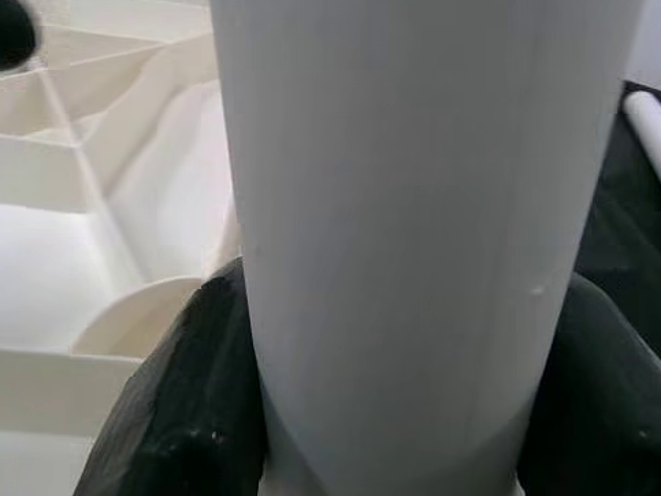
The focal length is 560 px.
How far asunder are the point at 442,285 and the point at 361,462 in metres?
0.023

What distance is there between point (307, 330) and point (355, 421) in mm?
11

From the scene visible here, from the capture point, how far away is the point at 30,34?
0.398ft

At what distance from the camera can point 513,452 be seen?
0.067 metres

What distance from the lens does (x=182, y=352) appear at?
0.062 m

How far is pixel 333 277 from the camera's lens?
54 millimetres

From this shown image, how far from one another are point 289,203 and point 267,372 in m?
0.022

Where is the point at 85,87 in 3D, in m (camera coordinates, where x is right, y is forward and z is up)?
(-0.136, 0.301, 0.090)

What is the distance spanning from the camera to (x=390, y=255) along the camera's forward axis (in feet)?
0.170

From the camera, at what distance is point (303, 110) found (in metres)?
0.050

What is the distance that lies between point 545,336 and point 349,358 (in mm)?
22

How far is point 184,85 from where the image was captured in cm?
35.2

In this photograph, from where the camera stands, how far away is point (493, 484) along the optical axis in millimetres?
67

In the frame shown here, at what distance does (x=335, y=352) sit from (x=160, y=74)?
32.3 cm

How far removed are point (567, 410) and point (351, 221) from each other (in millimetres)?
33

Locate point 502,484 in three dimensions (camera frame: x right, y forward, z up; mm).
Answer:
(21, 69, -29)

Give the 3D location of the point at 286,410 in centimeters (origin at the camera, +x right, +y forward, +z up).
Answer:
(-0.5, 6.4, -1.9)

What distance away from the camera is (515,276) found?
0.177 ft
